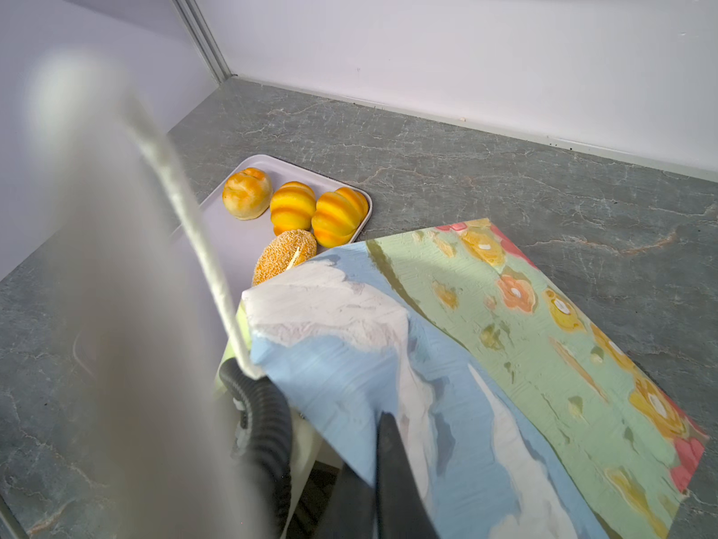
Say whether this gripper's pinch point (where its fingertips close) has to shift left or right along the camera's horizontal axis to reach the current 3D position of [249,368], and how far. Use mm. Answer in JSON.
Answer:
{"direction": "left", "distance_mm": 36}

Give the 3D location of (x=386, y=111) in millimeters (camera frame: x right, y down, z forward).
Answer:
(53, -281, 562)

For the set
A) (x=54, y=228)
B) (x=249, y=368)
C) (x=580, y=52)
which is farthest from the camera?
(x=54, y=228)

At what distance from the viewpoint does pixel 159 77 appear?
67.4cm

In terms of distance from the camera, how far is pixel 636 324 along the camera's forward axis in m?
0.32

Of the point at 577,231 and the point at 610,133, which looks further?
the point at 610,133

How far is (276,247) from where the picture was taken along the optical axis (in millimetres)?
382

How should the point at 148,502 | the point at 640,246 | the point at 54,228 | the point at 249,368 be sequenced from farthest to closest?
the point at 54,228, the point at 640,246, the point at 148,502, the point at 249,368

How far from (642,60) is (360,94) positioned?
43.5 centimetres

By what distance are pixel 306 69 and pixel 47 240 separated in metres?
0.56

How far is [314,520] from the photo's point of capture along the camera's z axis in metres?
0.20

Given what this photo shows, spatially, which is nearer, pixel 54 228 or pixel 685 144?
pixel 685 144

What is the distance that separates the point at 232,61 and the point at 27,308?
0.61m

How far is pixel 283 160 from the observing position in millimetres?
547

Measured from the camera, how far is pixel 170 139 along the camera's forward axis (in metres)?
0.65

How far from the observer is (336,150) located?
1.757 feet

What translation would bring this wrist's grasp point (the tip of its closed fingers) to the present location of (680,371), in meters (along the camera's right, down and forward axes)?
(0.315, 0.047, 0.192)

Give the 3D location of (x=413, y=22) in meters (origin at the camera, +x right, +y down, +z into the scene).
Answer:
(0.087, -0.364, 0.459)

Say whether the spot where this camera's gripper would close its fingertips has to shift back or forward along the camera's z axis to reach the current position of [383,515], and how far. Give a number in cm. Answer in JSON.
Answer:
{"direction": "back", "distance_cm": 3.5}

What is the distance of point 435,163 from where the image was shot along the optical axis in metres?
0.48

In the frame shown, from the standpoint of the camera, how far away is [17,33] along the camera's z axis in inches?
19.71

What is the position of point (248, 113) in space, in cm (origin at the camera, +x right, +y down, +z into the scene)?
(-23.1, -31.1, 64.3)

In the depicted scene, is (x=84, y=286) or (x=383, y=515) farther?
(x=84, y=286)

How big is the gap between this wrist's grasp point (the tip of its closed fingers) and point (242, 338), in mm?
52

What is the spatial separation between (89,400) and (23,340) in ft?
0.56

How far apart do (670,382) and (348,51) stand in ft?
2.11

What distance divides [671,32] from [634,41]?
0.03m
